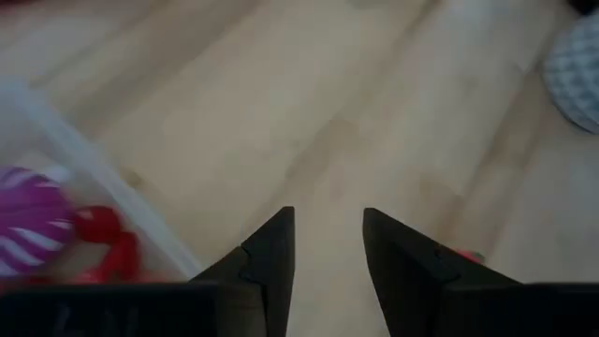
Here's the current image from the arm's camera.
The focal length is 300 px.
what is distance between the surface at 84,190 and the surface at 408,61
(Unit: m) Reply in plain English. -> They're about 0.289 metres apart.
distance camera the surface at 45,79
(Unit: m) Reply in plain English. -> 0.197 metres.
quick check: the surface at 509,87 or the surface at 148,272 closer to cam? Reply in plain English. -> The nearer one is the surface at 148,272.
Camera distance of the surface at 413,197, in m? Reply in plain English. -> The surface at 413,197 sits about 0.259 metres away.
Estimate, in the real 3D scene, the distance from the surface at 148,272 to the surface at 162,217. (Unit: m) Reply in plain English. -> Around 0.035 metres.
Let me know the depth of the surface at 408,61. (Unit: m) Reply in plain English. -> It's 0.295 metres away.
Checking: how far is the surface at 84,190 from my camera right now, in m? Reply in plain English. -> Roughly 0.188 metres.
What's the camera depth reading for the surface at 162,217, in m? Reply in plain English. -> It's about 0.198 metres away.
